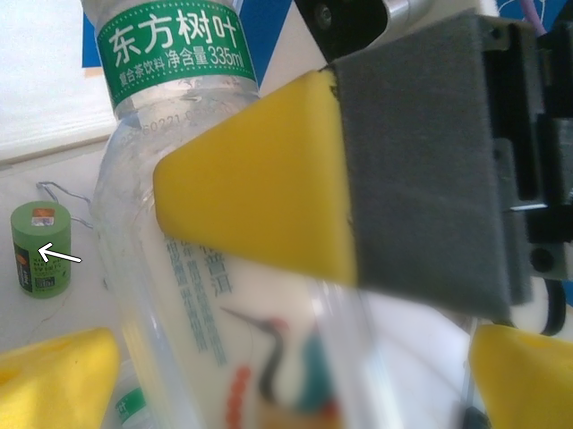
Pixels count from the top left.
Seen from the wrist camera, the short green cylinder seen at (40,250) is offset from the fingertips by 24.5 cm left.
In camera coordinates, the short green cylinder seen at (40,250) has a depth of 34.3 cm.
